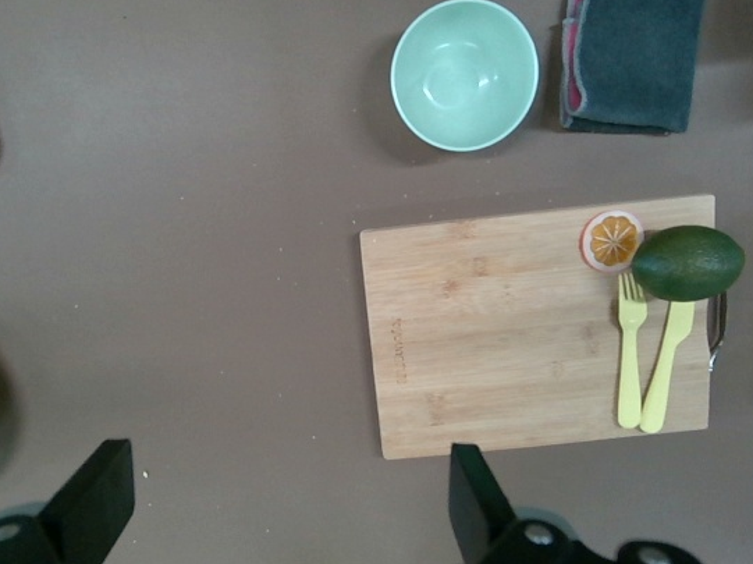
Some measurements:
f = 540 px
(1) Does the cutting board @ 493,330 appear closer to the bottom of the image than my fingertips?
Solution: no
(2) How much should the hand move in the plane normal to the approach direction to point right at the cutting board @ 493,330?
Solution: 17.1 centimetres to the right; 5.0 centimetres down
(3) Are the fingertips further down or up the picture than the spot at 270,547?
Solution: up
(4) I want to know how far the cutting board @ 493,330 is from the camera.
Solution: approx. 52.2 centimetres
